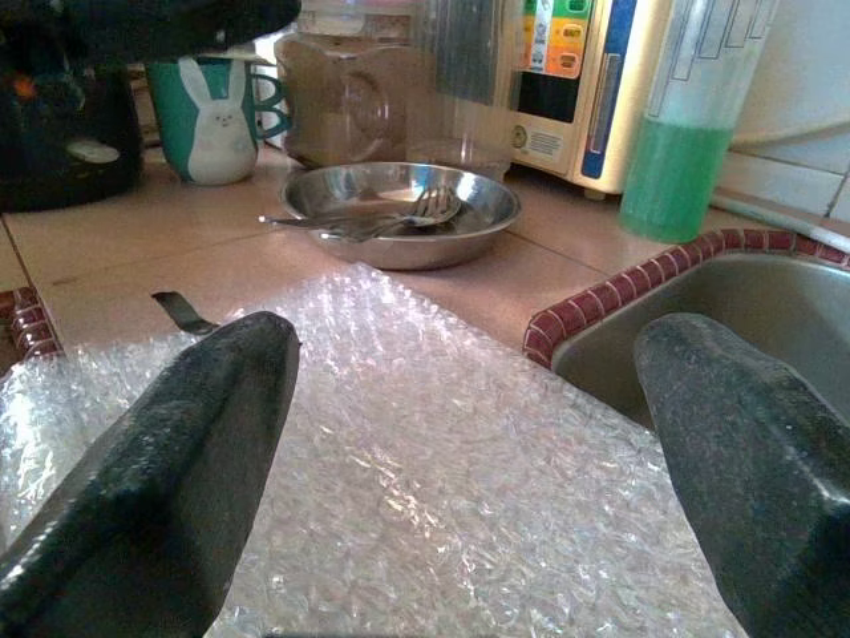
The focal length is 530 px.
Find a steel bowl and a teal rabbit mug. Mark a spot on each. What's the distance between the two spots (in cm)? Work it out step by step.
Steel bowl: at (388, 186), depth ~ 42.9 cm
Teal rabbit mug: at (205, 105), depth ~ 41.7 cm
Offset across the image ~ 15.7 cm
Depth offset = 42.9 - 41.7 = 1.2 cm
Total distance = sqrt(offset across the image**2 + depth offset**2) = sqrt(15.7**2 + 1.2**2) = 15.7 cm
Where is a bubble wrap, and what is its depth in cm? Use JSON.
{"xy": [456, 495], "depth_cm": 16.0}
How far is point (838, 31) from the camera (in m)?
0.426
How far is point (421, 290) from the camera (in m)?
0.312
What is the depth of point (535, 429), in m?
0.185
